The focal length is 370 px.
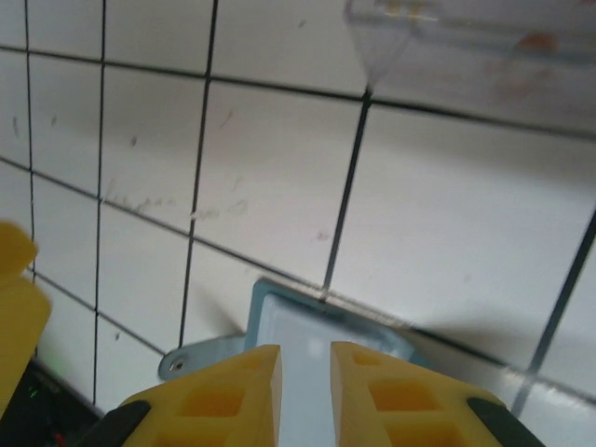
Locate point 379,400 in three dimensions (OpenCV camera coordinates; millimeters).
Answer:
(15, 33, 69)

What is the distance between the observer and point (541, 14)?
134 millimetres

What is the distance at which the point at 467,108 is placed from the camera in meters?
0.15

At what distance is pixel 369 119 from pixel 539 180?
7.5 cm

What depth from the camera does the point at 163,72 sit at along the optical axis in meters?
0.23

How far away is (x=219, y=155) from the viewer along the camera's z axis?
0.22 meters

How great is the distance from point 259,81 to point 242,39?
1.00 inches

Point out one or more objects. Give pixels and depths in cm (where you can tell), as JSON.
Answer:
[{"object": "card holder", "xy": [307, 326], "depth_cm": 19.9}, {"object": "clear box", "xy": [466, 37]}]

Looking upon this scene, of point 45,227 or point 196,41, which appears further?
point 45,227

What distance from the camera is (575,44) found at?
5.16 inches

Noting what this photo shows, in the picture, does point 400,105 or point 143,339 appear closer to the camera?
point 400,105

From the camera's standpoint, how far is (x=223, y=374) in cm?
7.3

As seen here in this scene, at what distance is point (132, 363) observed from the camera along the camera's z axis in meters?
0.30

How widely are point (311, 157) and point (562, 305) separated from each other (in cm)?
12.8

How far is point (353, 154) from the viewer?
0.18 m

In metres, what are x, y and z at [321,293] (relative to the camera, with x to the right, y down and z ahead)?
(0.013, 0.036, 0.201)

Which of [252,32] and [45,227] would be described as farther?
[45,227]

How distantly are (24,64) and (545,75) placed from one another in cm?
37.5
